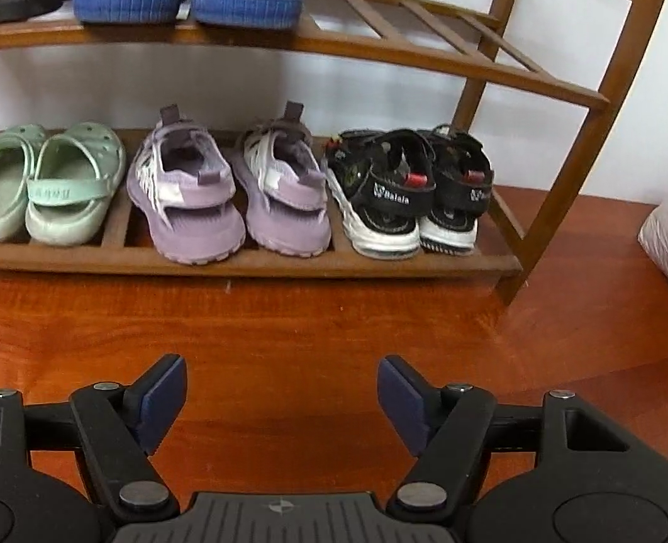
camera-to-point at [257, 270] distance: 40 cm.
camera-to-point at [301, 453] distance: 34 cm.
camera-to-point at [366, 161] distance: 43 cm.
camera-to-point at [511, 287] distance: 50 cm.
